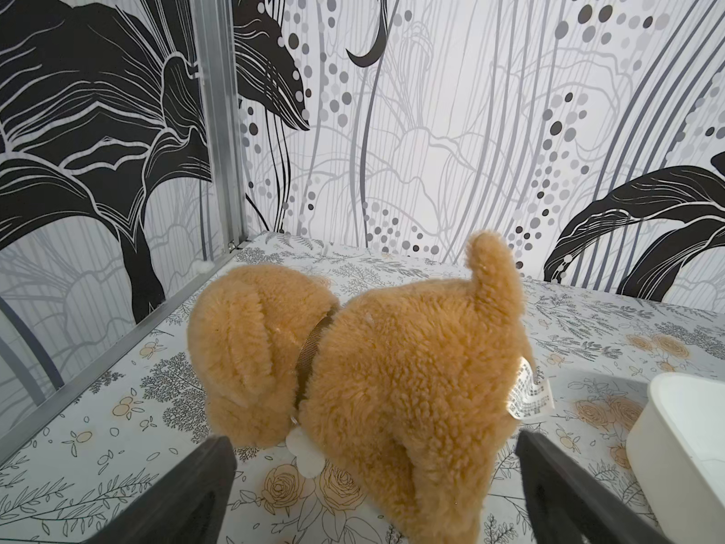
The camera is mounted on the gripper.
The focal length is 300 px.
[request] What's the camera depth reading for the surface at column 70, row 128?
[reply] ~0.277 meters.
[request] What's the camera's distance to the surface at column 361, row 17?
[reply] ~0.389 meters.
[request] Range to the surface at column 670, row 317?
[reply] ~0.460 meters.
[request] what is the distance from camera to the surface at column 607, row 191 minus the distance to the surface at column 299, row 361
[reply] ~0.243 meters.
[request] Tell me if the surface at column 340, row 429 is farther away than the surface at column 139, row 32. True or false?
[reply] False.
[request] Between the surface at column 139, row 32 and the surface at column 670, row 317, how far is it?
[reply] ~0.777 meters.
